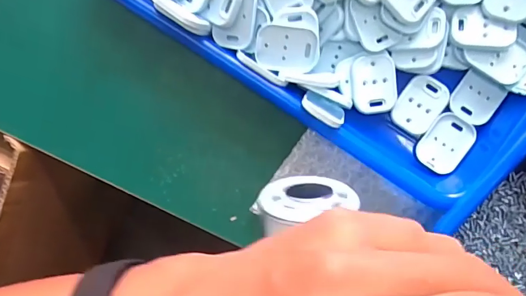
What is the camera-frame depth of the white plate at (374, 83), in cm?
27.5
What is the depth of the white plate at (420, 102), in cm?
27.7
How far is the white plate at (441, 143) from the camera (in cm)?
27.8
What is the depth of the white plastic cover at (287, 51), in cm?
26.2
